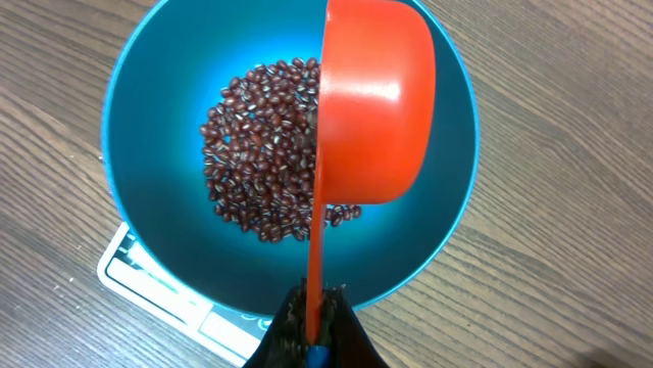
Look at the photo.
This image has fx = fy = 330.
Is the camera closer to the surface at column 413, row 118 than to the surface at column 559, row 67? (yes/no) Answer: Yes.
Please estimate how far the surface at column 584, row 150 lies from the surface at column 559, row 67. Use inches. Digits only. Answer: 2.7
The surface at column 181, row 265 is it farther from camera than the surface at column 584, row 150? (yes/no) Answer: No.
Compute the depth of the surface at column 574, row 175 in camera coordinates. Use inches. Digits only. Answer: 10.3
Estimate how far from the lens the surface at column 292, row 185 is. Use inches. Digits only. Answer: 7.9
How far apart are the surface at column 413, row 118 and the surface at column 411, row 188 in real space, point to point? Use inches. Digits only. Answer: 3.8
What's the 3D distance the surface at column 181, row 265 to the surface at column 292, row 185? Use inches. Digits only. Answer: 3.1
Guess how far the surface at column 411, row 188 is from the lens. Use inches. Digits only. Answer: 7.3
